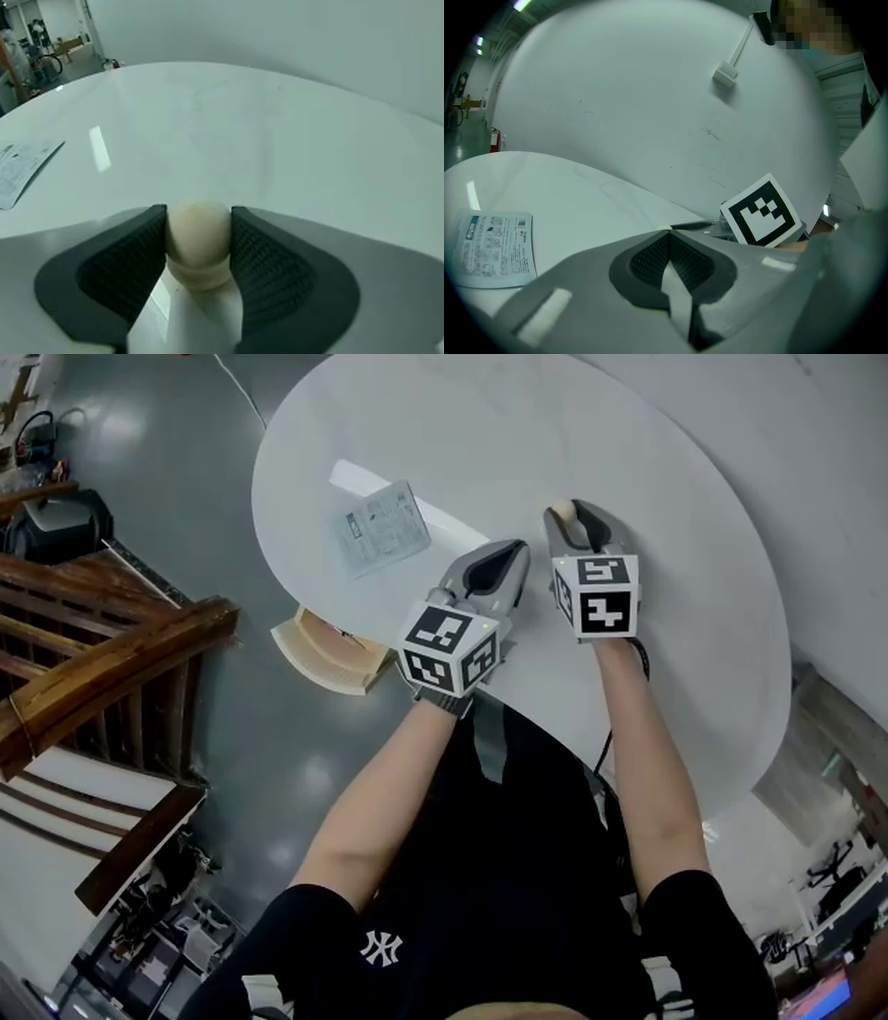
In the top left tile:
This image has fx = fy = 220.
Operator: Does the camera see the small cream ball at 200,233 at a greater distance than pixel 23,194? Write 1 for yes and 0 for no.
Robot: 0
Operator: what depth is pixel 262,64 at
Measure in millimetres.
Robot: Around 319 mm
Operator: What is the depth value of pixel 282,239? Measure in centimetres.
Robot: Around 8.3 cm
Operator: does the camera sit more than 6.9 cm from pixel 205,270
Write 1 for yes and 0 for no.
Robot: 1
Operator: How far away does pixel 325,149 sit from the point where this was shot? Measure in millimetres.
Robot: Around 182 mm
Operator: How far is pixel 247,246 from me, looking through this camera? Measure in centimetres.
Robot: Around 10.1 cm
